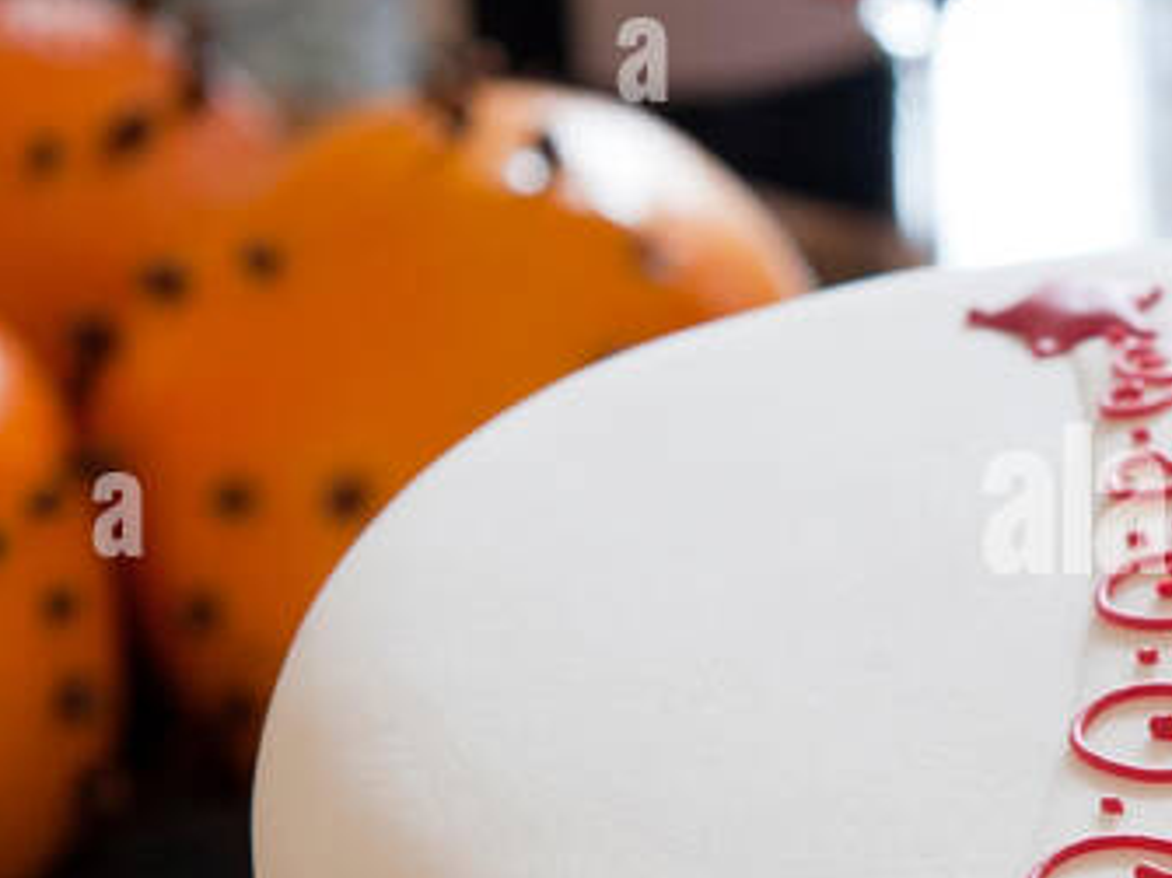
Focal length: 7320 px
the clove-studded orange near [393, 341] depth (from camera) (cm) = 90
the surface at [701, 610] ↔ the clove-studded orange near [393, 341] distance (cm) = 19
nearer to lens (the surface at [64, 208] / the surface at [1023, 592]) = surface at [1023, 592]
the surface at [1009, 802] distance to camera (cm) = 69
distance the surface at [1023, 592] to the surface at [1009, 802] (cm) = 4
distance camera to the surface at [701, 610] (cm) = 72
